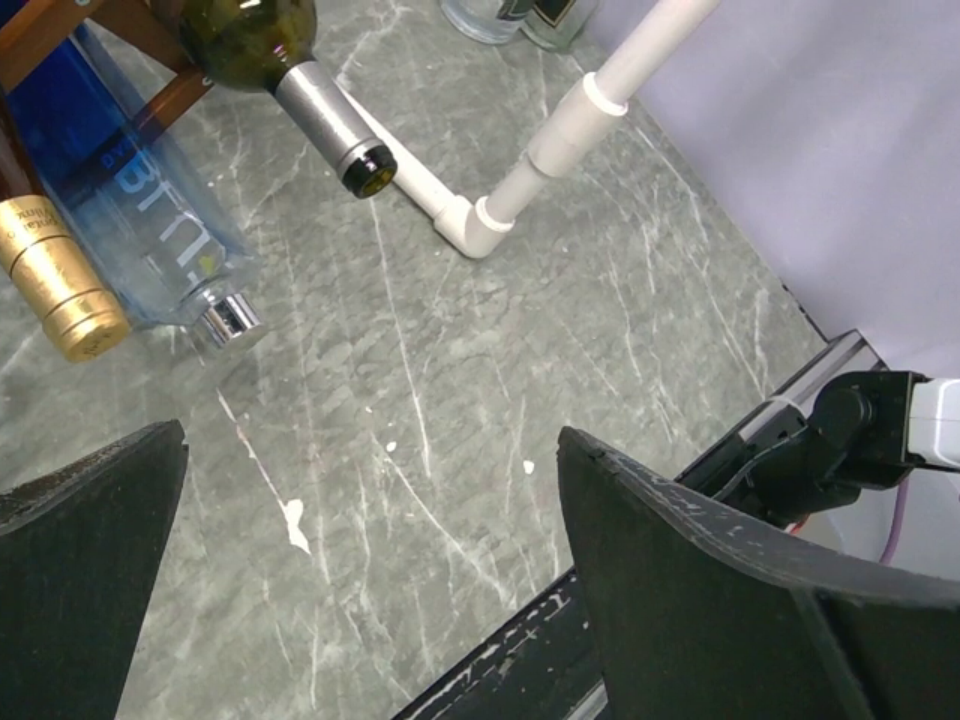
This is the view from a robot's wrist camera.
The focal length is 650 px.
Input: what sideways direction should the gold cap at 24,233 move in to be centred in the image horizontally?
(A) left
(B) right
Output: (B)
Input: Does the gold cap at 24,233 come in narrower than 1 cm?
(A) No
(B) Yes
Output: (A)
